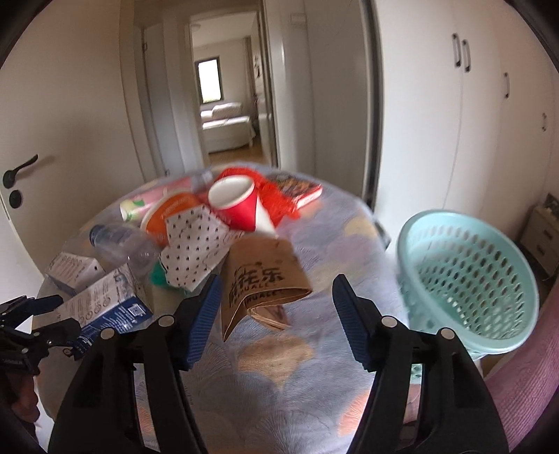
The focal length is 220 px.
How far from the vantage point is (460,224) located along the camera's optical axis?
0.284 metres

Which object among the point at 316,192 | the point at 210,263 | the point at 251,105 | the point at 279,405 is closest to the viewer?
the point at 279,405

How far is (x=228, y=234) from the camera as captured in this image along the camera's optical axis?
23.3cm

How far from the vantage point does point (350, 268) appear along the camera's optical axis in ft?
0.667

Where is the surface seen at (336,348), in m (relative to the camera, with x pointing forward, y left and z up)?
(0.141, -0.045, -0.093)

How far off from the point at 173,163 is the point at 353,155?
82.44 inches

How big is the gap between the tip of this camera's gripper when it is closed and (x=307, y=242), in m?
0.120

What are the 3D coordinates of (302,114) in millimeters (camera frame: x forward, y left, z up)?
(948, -118, 549)

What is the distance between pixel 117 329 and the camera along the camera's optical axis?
0.158m

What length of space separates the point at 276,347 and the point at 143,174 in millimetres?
1250

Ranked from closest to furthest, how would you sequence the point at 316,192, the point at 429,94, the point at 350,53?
the point at 316,192 → the point at 429,94 → the point at 350,53

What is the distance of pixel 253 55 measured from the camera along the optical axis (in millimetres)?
2168

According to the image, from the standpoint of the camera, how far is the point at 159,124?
1.830m

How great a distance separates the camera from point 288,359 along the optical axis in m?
0.139

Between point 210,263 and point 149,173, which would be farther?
point 149,173

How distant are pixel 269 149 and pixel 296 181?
7.998ft

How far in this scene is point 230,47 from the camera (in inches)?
135.87

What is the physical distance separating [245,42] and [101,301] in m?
5.213

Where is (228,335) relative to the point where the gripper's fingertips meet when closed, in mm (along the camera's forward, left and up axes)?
(25, 41, -51)

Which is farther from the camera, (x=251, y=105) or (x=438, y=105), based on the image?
(x=251, y=105)

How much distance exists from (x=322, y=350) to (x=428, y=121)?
0.627 metres

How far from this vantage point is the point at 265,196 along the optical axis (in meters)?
0.251

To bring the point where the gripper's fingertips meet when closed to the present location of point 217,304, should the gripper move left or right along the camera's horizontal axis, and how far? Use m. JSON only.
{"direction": "left", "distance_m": 0.032}

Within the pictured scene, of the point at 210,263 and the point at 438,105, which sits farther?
the point at 438,105

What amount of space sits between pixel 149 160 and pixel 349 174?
1.156 metres

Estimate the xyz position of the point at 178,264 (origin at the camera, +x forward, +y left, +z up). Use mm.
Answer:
(197, 100, -38)

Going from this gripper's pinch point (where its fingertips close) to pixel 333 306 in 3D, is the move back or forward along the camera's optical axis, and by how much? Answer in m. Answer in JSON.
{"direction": "forward", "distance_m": 0.044}
